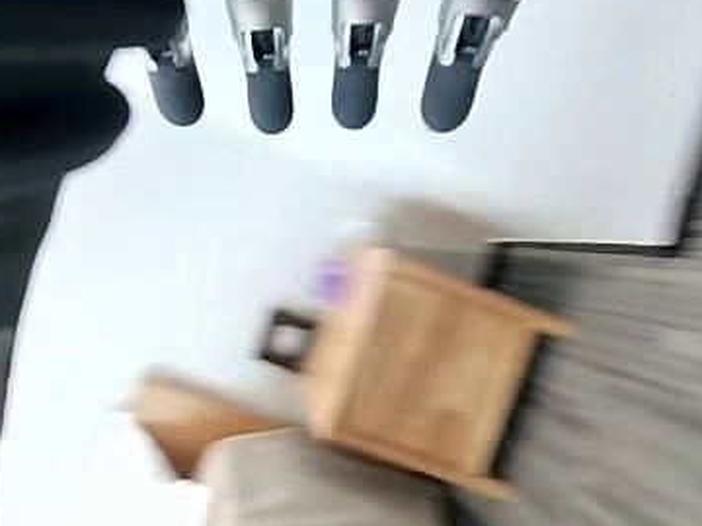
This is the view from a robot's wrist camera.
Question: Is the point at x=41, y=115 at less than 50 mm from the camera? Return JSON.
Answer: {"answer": false}

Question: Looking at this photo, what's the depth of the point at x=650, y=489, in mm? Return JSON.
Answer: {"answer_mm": 1009}

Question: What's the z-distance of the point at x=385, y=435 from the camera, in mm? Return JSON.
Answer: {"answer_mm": 1251}

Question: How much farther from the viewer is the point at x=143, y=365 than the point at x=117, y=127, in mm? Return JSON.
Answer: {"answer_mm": 1406}

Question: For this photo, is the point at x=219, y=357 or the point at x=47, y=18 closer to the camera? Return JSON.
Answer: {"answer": "point at x=47, y=18"}

